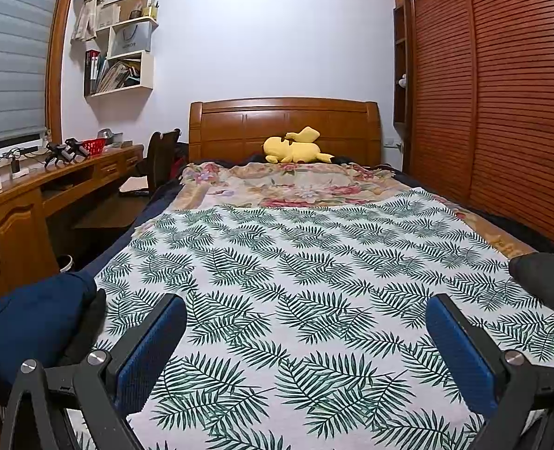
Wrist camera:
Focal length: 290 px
**Distance to the surface at (518,67) exceeds distance to the surface at (209,347) by how much, in centimeters? Return JSON.**
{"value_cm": 23}

**I'm checking: the surface at (311,32) further than 130 cm from the camera? Return JSON.**
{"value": true}

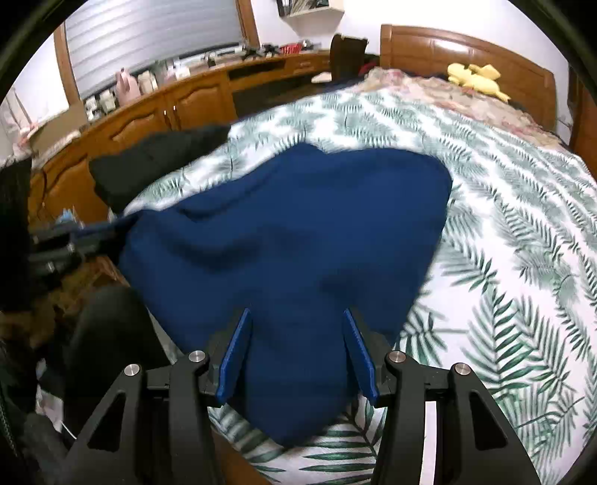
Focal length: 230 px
**Distance to the surface at (418,74) exceeds distance to the surface at (210,380) by how much, in centimeters? Return JSON.**
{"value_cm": 107}

**I'm checking: the surface at (301,67) further than 300 cm from the camera? Return JSON.**
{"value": false}

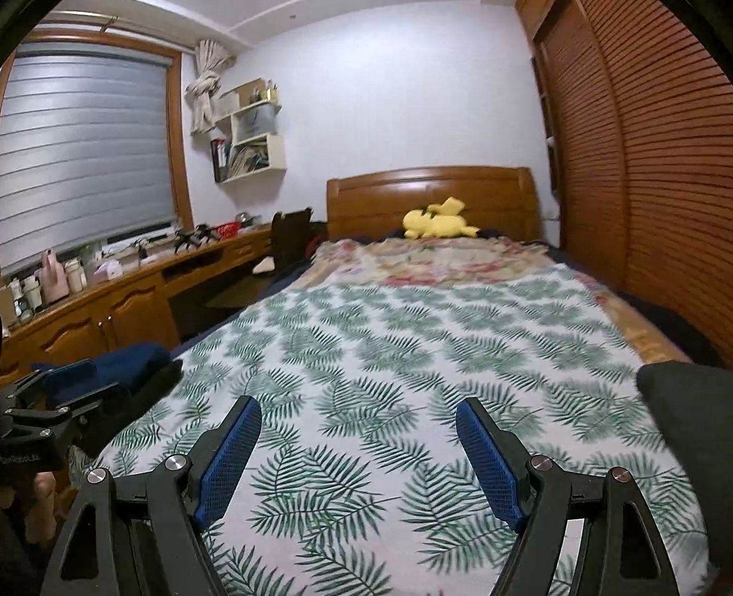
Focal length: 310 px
**Distance to the surface at (263,214) exceeds distance to the surface at (215,264) by how much, in centimeters? Return JSON.**
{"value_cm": 67}

**I'm checking: the surface at (234,197) further than 150 cm from the camera? Return JSON.**
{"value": true}

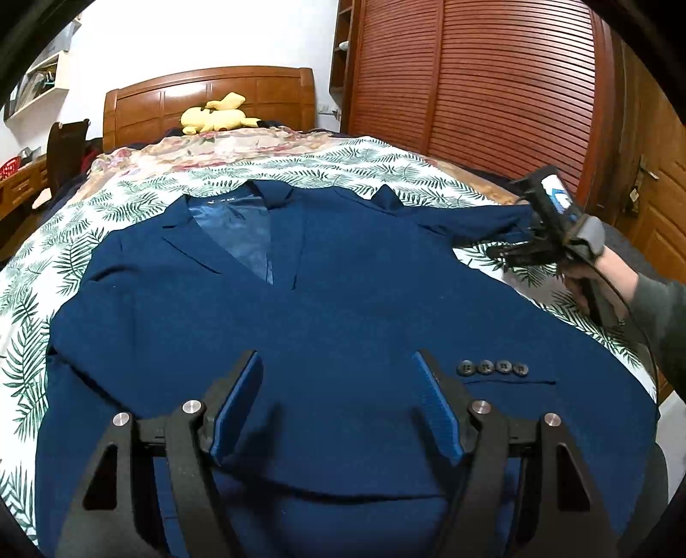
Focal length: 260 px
**Distance to the surface at (500,155) exceeds distance to the surface at (357,212) by how much, in centimeters? Return JSON.**
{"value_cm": 29}

**I'm checking: the surface at (310,91) further than 300 cm from the camera? Return JSON.**
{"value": false}

